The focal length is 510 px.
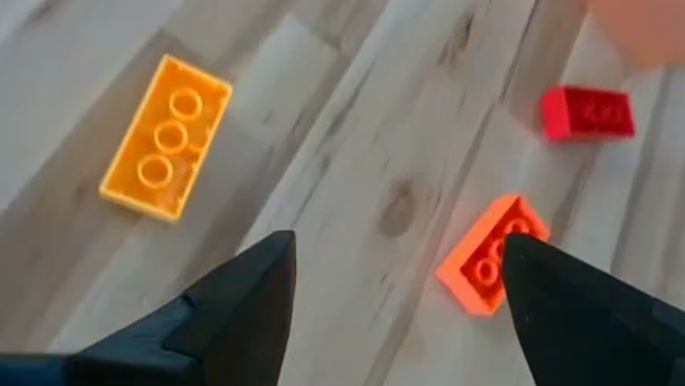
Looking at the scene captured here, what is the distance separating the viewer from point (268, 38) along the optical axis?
264 mm

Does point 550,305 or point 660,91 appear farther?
point 660,91

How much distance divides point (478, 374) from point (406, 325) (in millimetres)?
54

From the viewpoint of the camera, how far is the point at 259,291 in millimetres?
78

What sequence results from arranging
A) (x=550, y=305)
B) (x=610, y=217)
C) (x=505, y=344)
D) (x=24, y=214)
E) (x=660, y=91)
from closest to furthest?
(x=550, y=305), (x=24, y=214), (x=505, y=344), (x=610, y=217), (x=660, y=91)

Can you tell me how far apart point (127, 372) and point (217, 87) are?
0.20 metres

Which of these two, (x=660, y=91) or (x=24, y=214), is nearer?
(x=24, y=214)

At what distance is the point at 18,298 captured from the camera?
0.20m

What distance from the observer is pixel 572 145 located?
34.1 cm

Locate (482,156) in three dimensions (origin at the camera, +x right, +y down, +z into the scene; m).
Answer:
(0.086, -0.023, 0.308)

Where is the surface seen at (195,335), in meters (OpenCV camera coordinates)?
(-0.018, 0.017, 0.064)

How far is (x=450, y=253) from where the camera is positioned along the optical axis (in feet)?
0.93

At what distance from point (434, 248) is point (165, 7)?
0.19 m

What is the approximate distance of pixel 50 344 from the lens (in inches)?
8.16

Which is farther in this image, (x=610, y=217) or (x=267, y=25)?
(x=610, y=217)

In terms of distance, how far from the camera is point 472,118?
310mm

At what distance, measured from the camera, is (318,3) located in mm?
279

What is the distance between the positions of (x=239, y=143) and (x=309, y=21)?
0.08 metres

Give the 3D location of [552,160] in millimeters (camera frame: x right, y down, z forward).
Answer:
(140, -21, 331)

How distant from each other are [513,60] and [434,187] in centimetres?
11.2

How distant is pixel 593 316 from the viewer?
75 mm

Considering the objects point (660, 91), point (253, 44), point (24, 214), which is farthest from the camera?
point (660, 91)

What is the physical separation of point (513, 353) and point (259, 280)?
25.5 cm
